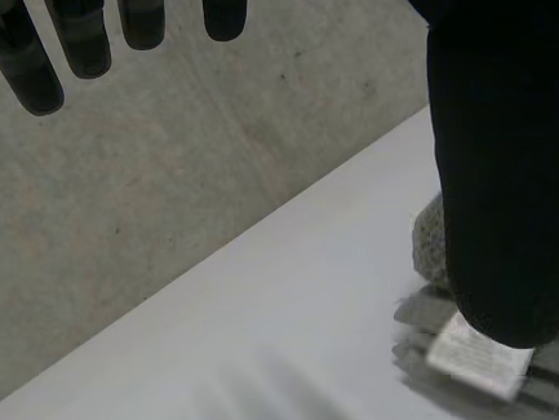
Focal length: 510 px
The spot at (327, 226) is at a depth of 57.7 cm.
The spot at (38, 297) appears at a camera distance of 62.4 cm.
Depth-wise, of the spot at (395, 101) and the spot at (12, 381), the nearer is the spot at (12, 381).
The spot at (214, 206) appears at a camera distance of 70.3 cm.
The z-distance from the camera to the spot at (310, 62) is 74.0 cm.
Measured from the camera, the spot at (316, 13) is 73.8 cm away.
